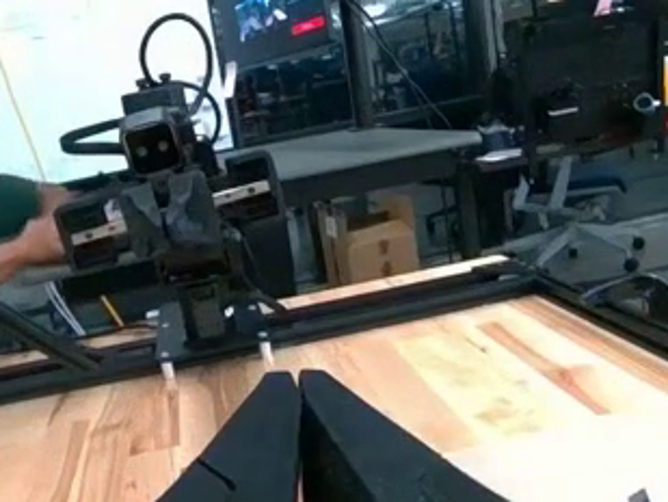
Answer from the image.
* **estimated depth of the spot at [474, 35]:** 3.67 meters
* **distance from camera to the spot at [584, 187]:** 3.66 meters
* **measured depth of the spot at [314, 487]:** 0.09 meters
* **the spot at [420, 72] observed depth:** 3.64 meters
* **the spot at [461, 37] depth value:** 3.66 meters
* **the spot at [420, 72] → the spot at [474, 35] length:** 0.32 meters
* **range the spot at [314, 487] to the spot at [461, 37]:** 3.79 meters
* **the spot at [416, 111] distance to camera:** 3.61 meters
